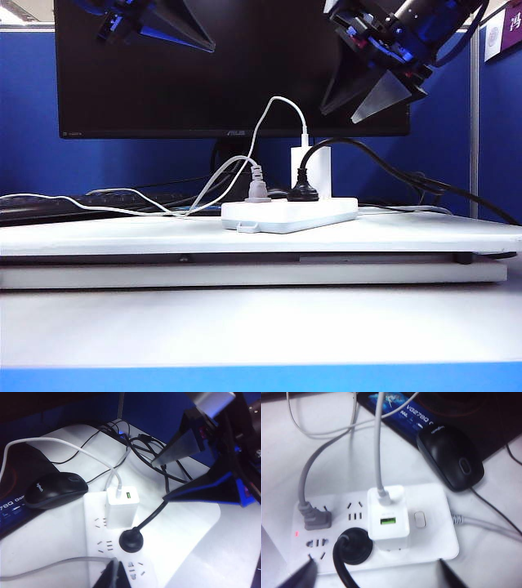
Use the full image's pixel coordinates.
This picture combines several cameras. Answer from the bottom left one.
| the socket at 92,514 left-right relation to gripper | left |
| distance from fingertips to the charger at 121,504 (mm) | 165 |
| TCP to the socket at 92,514 along tool axis (mm) | 192 |
